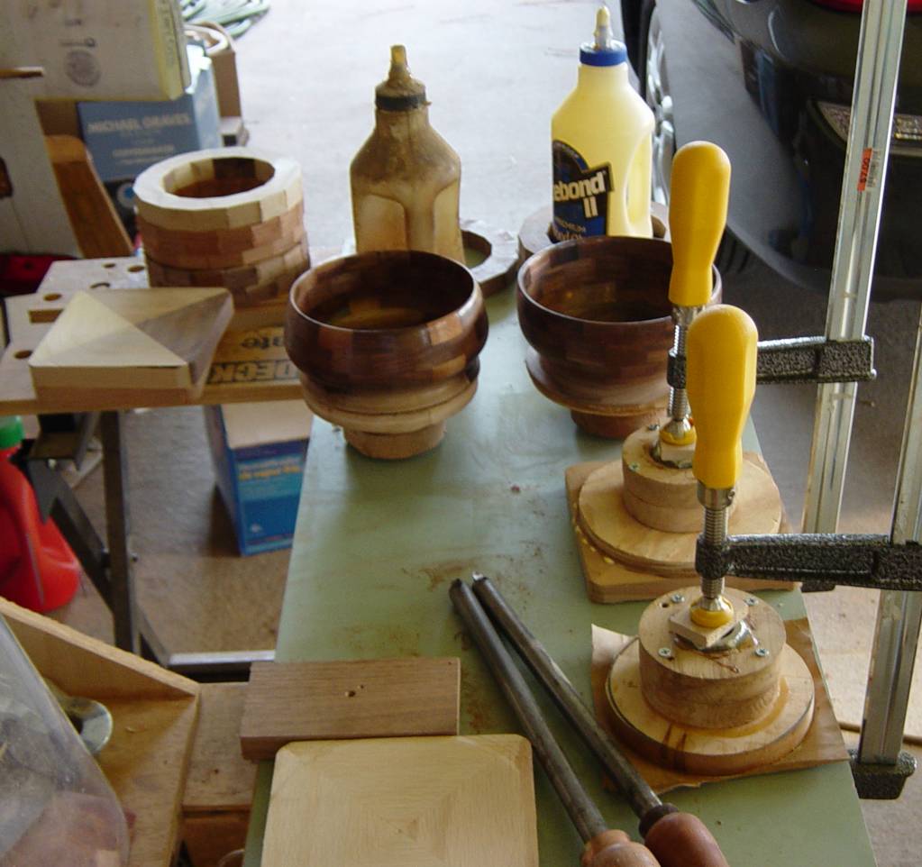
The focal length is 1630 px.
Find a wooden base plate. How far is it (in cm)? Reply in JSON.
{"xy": [639, 577], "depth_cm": 128.9}
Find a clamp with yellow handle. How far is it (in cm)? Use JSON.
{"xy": [719, 429], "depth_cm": 105.3}
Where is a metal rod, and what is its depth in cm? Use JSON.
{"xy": [527, 715], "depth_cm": 116.7}
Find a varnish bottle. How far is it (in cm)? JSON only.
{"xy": [405, 174], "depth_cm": 161.5}
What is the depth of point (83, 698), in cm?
125.9
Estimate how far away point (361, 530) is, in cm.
140.4
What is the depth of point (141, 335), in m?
1.700
